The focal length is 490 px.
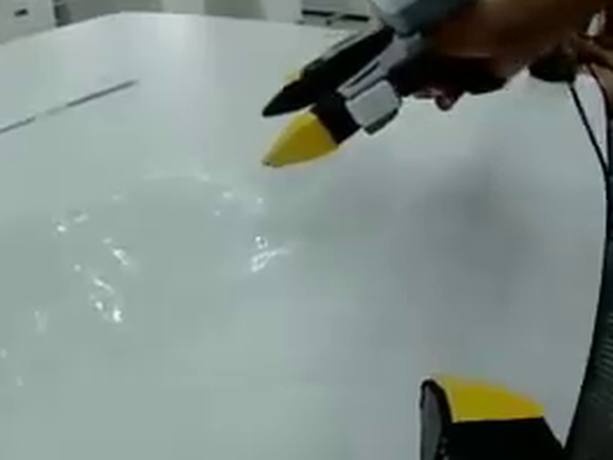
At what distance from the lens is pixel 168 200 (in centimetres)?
36.4

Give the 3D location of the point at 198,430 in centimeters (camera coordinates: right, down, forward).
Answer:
(-4.2, 8.9, 20.2)

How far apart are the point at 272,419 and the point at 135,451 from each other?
0.201 feet

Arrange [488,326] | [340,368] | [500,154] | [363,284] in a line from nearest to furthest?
[340,368] → [488,326] → [363,284] → [500,154]

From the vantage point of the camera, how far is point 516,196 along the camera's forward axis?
38.5 centimetres

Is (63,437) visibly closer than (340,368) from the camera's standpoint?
Yes

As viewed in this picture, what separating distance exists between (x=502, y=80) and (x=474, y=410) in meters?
0.300

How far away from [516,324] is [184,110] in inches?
16.44

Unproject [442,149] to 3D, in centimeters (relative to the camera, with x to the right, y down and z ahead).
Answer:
(13.2, -7.1, 45.5)

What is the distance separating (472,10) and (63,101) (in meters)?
0.501

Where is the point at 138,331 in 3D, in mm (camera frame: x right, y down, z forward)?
(-87, 56, 249)

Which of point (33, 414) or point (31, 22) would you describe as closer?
point (33, 414)

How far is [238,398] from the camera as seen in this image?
0.220 metres

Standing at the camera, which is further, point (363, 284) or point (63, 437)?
point (363, 284)

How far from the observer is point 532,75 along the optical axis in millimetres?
679

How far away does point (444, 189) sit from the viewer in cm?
39.3

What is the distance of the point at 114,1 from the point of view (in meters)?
2.736

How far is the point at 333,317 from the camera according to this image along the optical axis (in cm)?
27.0

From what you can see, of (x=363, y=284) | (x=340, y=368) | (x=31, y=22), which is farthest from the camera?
(x=31, y=22)

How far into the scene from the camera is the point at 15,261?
28.7 centimetres

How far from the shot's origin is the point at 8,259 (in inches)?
11.33

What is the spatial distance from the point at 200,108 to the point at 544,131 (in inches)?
15.76

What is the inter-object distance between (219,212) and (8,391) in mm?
196
